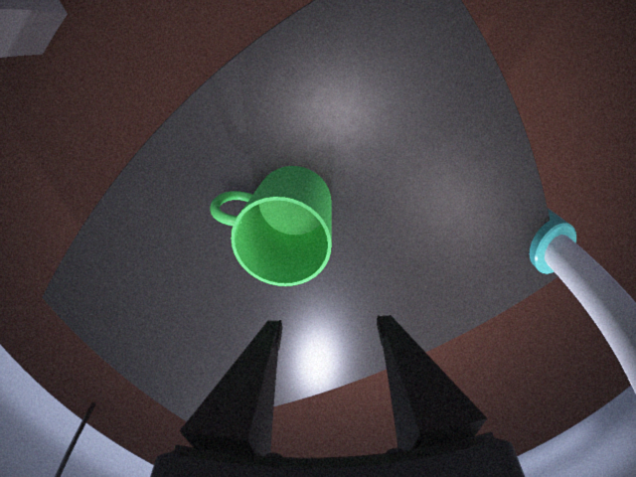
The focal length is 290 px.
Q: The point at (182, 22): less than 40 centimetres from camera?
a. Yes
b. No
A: b
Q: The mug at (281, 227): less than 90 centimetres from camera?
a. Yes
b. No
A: a
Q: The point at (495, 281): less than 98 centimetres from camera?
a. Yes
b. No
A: a
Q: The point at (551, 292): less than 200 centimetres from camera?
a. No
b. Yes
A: b
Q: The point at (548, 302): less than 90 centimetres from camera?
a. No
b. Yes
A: a
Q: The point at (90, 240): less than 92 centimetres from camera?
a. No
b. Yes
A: b
